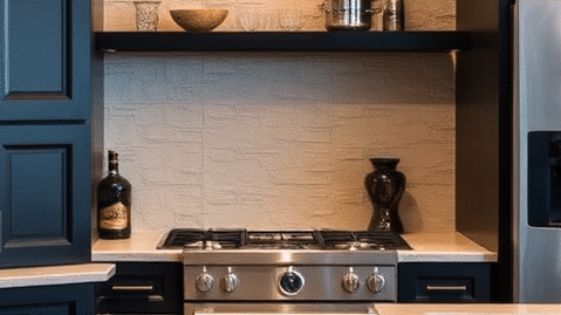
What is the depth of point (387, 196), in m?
5.51
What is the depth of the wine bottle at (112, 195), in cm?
550.4
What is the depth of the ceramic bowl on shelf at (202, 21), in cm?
539.8
